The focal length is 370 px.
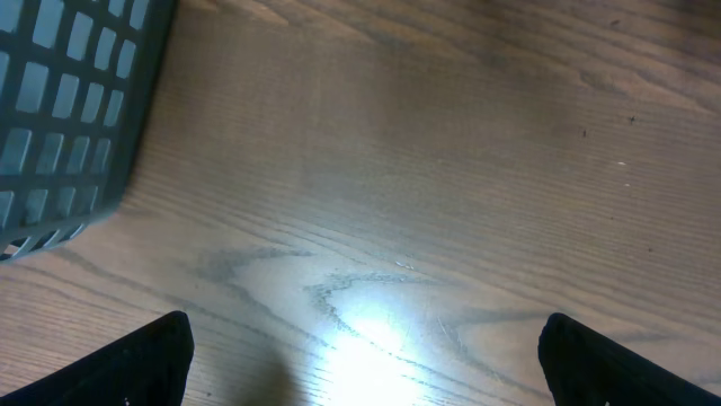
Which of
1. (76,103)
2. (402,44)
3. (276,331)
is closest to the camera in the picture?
(76,103)

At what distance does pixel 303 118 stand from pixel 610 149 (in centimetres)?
24.8

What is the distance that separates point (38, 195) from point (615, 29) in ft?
1.379

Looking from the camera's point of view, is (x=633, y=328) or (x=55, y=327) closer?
(x=633, y=328)

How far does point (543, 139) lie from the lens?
29.2cm

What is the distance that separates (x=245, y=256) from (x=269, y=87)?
0.144m

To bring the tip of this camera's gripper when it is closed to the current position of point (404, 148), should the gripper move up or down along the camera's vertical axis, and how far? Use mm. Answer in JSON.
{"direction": "up", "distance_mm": 79}

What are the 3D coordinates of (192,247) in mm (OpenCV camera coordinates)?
(-149, 38, 316)

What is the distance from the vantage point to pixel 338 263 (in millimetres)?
309

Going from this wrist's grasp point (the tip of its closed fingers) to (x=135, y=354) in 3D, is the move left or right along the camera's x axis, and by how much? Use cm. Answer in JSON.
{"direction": "left", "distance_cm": 4.7}

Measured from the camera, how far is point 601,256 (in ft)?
0.967

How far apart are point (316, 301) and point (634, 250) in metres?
0.264

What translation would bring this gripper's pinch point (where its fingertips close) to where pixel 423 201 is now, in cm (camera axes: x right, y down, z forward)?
(5.0, -3.6, 20.6)

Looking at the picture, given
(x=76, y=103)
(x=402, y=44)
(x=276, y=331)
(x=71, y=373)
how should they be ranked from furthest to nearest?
(x=276, y=331)
(x=402, y=44)
(x=76, y=103)
(x=71, y=373)

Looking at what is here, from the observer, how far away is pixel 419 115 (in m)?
0.297

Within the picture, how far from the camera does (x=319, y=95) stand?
0.301 meters

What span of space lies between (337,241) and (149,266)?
0.554ft

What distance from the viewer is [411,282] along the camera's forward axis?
306mm

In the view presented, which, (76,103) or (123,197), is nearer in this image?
(76,103)

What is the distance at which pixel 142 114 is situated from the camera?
0.301m

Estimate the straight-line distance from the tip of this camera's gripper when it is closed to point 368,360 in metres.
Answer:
0.240

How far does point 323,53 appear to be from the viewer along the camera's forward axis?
0.298m

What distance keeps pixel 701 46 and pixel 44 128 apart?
45.6cm

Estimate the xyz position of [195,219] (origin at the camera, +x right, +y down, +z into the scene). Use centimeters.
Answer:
(-14.5, 1.3, 31.4)

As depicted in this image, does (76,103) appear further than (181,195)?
No

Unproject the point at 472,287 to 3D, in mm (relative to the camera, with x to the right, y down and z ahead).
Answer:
(91, 69, 303)

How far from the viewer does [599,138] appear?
28.9cm
